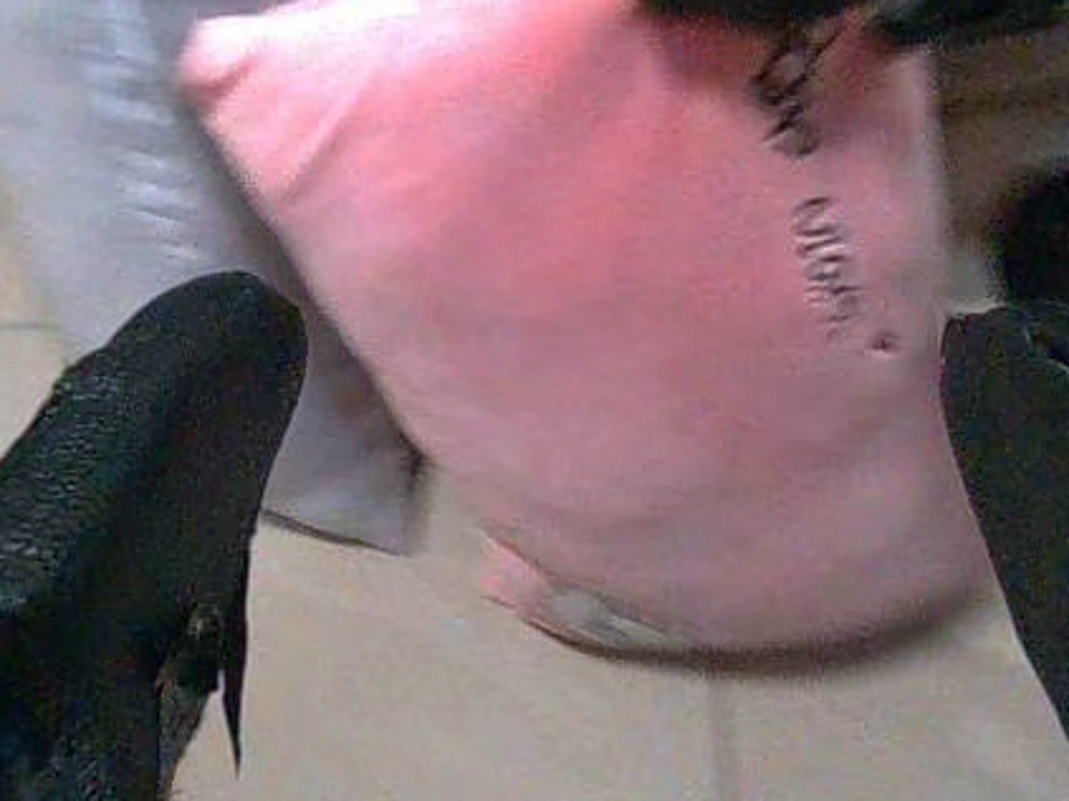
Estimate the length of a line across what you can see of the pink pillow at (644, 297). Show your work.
Physical size ~ 24.7 cm
Opposite edges: (360, 355), (944, 237)
Apparent size = sqrt((944 - 360)**2 + (355 - 237)**2) = 596 px
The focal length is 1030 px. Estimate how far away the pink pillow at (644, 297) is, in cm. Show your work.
Distance from the camera = focal length * physical size / apparent size = 1030 * 24.7 / 596 = 42.7 cm
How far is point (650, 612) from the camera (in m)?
0.52
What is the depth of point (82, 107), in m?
0.43
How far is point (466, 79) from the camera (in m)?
0.37
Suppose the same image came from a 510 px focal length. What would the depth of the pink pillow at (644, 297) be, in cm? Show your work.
Distance from the camera = focal length * physical size / apparent size = 510 * 24.7 / 596 = 21.1 cm
